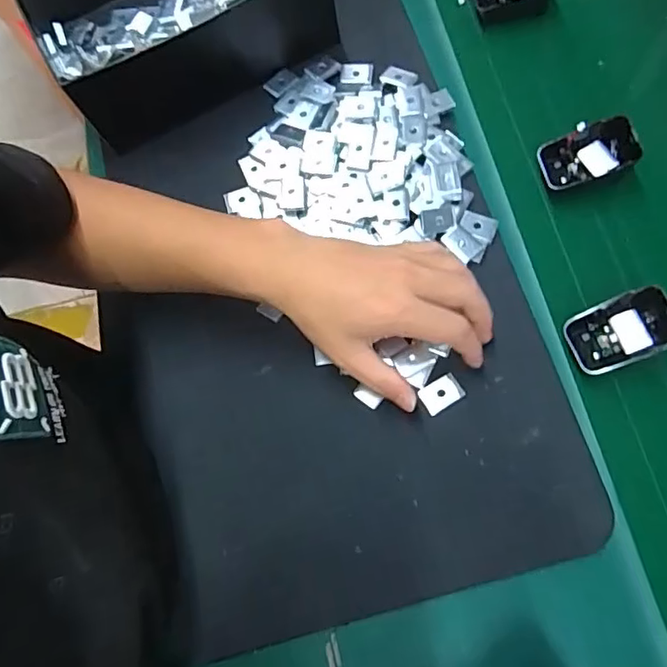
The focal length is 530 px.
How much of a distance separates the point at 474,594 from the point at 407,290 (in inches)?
7.98

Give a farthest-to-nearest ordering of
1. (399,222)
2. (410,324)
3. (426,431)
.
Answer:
(399,222) > (426,431) > (410,324)

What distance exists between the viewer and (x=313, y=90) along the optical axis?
46.8 cm

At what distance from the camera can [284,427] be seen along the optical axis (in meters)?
0.387

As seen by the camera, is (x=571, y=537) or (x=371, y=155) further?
(x=371, y=155)

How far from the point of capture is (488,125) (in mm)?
504

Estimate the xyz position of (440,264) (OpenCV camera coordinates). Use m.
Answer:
(0.071, -0.046, 0.348)

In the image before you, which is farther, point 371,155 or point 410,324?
point 371,155

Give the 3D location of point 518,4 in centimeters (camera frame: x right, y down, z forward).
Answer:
(16.5, -29.2, 46.8)

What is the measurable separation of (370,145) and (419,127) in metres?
0.043

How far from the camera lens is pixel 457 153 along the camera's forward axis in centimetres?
42.4

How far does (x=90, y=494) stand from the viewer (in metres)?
0.269

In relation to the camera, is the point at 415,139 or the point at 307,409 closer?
the point at 307,409

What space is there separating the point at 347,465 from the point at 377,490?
0.089ft

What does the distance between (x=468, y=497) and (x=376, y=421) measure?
8.1 cm

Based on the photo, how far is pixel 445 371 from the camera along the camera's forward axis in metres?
0.379

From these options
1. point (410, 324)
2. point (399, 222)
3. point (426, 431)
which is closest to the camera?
point (410, 324)

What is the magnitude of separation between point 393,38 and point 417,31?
2.3 centimetres

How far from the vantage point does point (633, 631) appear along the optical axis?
1.034 ft

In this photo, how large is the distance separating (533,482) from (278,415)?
18.4 centimetres

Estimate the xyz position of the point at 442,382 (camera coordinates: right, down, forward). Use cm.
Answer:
(7.9, 3.5, 37.6)

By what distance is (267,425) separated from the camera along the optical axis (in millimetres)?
390

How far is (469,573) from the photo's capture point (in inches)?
13.44
